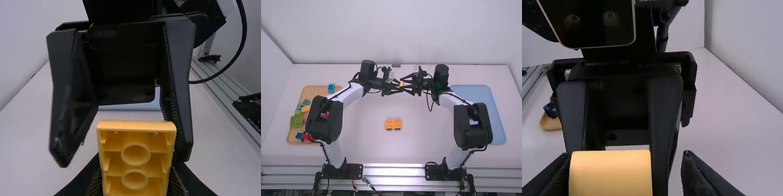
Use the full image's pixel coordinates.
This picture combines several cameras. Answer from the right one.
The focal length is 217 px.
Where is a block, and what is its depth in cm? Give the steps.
Position in the image: (611, 184)
Edges: (569, 181), (652, 181)
Span in the image = 652 - 569 = 83 px
True span ≈ 3.1 cm
Distance from the camera = focal length · true span / span in the image = 217 · 3.1 / 83 = 8.1 cm
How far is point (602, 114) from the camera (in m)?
0.151
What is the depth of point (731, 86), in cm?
59.8
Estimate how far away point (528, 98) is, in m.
0.718
